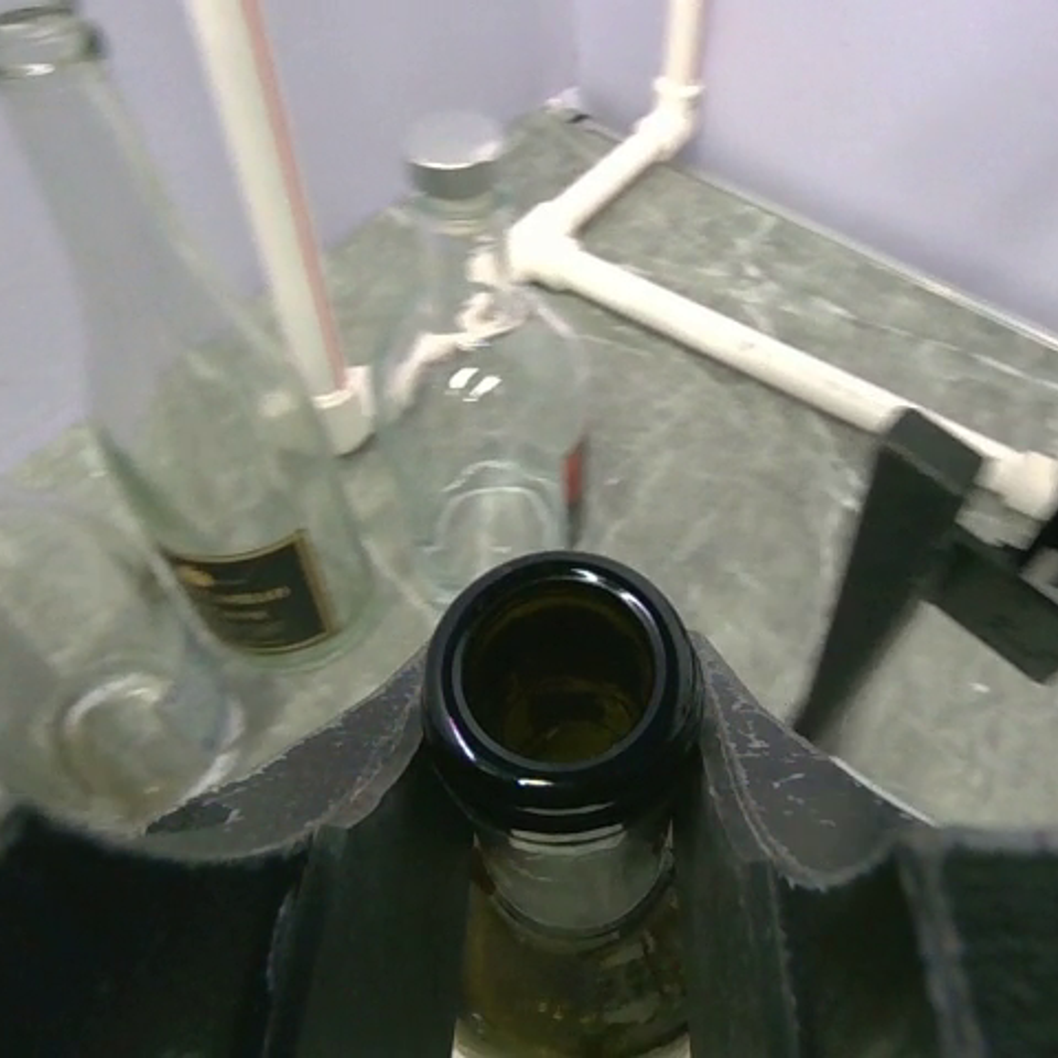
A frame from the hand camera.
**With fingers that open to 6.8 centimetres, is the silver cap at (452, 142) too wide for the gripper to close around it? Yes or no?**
no

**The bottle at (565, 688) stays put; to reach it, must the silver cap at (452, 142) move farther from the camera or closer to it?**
closer

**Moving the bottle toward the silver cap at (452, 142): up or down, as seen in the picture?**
up

